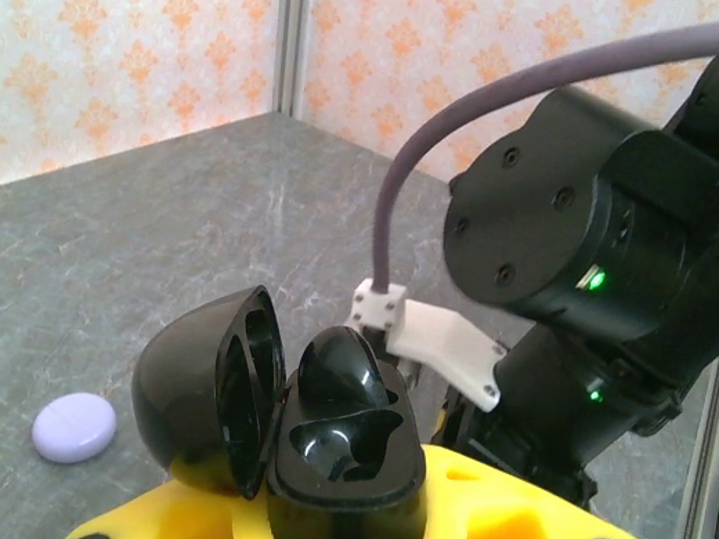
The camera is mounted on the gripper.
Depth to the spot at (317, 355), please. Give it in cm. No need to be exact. roughly 9 cm
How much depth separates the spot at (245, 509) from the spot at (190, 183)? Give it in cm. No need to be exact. roughly 59 cm
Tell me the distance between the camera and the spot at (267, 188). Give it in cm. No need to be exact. roughly 68 cm
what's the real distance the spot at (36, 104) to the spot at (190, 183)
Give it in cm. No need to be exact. roughly 19 cm
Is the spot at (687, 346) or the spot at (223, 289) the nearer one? the spot at (687, 346)
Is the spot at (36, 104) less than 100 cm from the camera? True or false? true
